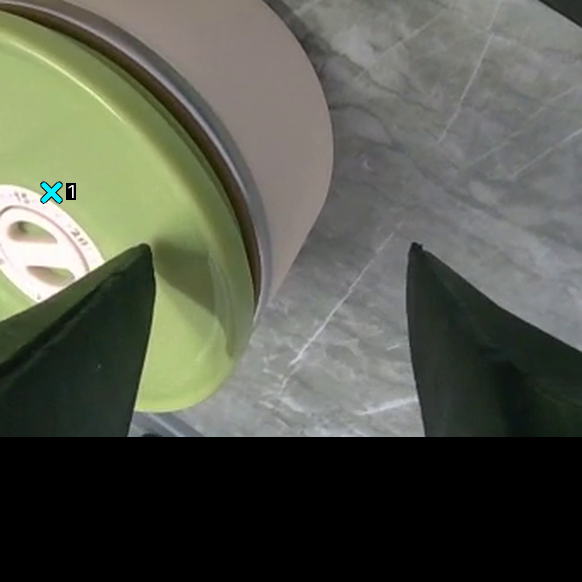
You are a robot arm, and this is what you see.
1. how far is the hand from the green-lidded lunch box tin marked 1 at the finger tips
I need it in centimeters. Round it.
Something like 6 centimetres.
